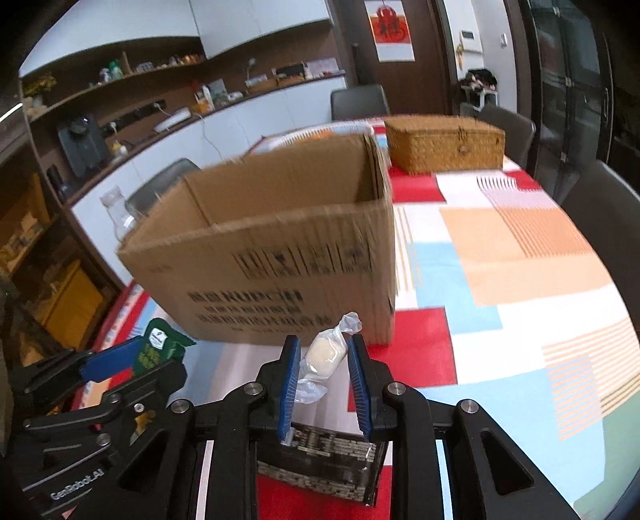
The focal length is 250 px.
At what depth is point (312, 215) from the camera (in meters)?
0.119

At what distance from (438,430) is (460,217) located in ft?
1.124

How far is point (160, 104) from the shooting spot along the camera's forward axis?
1216 millimetres

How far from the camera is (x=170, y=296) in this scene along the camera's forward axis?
0.644 ft

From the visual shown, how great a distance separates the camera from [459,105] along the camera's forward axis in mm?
1551

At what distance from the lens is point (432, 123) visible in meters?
0.412

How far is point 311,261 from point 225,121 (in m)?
1.882

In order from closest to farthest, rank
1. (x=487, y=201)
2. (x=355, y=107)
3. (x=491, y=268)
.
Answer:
(x=491, y=268) → (x=487, y=201) → (x=355, y=107)

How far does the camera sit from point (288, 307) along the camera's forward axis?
181 mm

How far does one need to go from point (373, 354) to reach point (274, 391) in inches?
6.08

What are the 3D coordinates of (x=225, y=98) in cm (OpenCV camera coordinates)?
(-85.3, -154.2, 160.7)

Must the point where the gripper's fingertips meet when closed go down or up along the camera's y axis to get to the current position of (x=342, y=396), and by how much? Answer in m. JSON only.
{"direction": "down", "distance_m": 0.068}

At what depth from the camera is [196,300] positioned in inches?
7.67

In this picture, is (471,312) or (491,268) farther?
(491,268)

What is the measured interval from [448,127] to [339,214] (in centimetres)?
45.1

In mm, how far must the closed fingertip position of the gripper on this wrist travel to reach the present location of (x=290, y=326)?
81

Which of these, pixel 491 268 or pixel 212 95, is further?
pixel 212 95

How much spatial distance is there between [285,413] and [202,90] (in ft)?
6.618

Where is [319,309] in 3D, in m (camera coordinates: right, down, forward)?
(-0.003, 0.024, 0.179)

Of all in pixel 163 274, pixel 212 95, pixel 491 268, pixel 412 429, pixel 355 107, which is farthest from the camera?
pixel 212 95

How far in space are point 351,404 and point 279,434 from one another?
14.4 cm

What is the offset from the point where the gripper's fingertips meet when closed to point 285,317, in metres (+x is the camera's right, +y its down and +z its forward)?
(-0.032, -0.003, 0.066)

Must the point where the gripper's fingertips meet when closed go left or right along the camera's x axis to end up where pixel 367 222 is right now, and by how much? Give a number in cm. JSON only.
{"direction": "right", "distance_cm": 2.0}

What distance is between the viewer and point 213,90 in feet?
5.461

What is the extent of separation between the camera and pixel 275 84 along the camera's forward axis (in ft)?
5.007

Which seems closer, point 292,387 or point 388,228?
point 292,387

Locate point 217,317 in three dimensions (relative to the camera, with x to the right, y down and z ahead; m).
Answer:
(-0.098, 0.039, 0.213)
